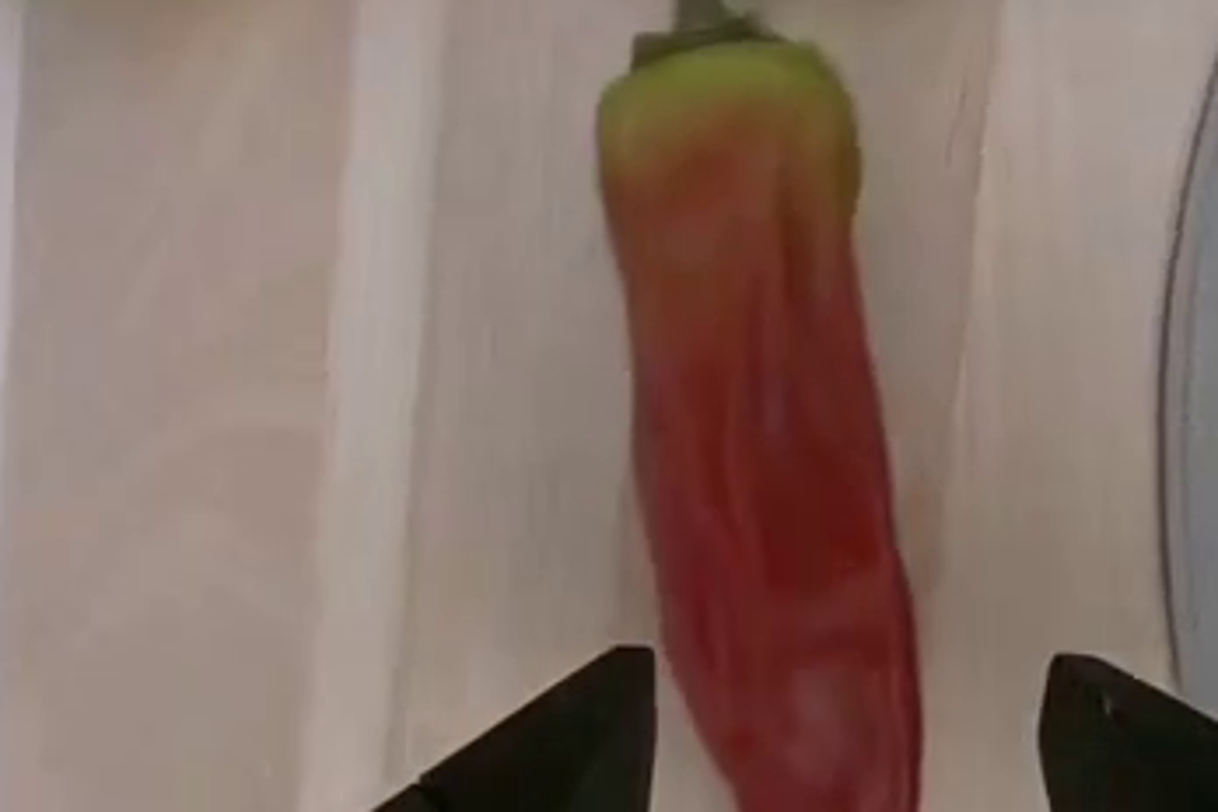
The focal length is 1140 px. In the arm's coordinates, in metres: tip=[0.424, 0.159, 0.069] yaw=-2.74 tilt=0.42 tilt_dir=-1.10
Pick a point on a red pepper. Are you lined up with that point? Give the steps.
Red pepper: at (761, 477)
Where the gripper would land: (840, 666)
Offset right in the picture ≈ -0.011 m
Offset up in the picture ≈ 0.026 m
Picture right, in the arm's axes = (cos(yaw), sin(yaw)) = (cos(-2.74), sin(-2.74)) = (-0.920, -0.391)
Picture up, in the arm's axes = (-sin(yaw), cos(yaw)) = (0.391, -0.920)
Move = offset right * picture right + offset up * picture up = -0.011 * (-0.920, -0.391) + 0.026 * (0.391, -0.920) = (0.020, -0.020) m
Target = tip + move = (0.424, 0.159) + (0.020, -0.020) = (0.444, 0.139) m
Length of the move = sqrt(0.020^2 + (-0.020)^2) = 0.028 m
Lined up (within 0.02 m)? 0.028 >= 0.02, so no
